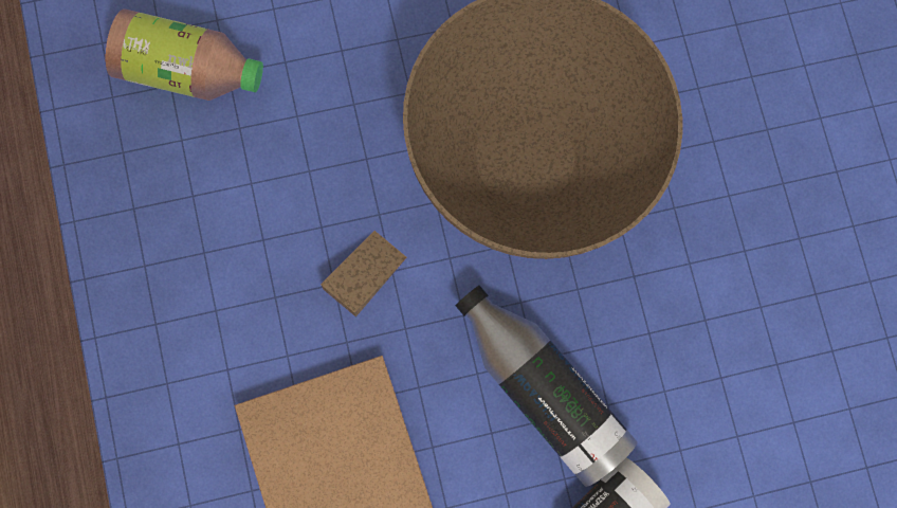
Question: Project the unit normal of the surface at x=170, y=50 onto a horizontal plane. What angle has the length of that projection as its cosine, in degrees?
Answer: 81

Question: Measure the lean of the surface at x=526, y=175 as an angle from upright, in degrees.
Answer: 90

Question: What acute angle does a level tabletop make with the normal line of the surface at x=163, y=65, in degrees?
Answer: 55

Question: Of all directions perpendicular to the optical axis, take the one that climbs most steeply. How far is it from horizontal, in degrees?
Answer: 10

